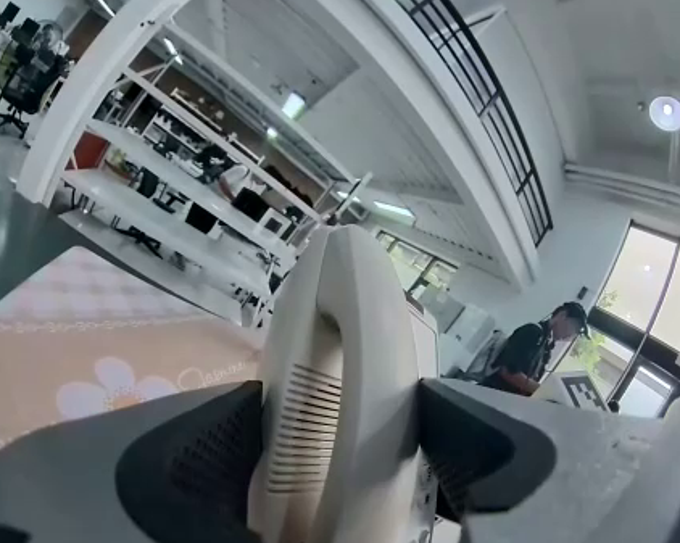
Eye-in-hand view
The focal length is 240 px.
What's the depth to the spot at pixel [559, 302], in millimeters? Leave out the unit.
2861

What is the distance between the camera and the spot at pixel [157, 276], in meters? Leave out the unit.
1.923

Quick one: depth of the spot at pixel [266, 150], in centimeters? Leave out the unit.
535.1

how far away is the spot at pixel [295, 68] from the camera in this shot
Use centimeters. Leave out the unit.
250.0

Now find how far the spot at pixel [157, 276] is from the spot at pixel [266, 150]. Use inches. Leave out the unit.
178.6

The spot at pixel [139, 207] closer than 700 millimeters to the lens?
no

